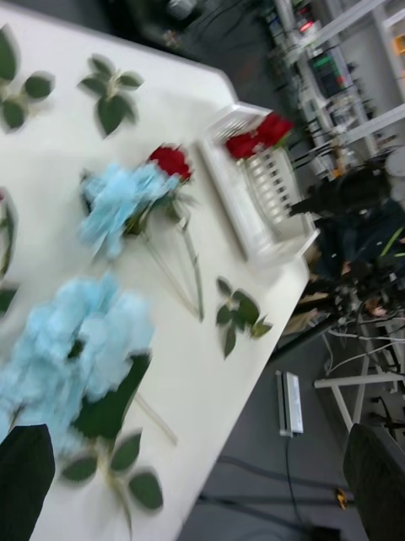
1. Which one is less deep in the scene, the spot at pixel 314,426 or the spot at pixel 35,126?
The spot at pixel 35,126 is nearer the lens.
2. How far off is the spot at pixel 67,171 from whoever took this picture? In inches, please. Round it.
That's 18in.
3. Need the farther of the spot at pixel 152,533 and the spot at pixel 313,283 from the camera.
The spot at pixel 313,283 is further.
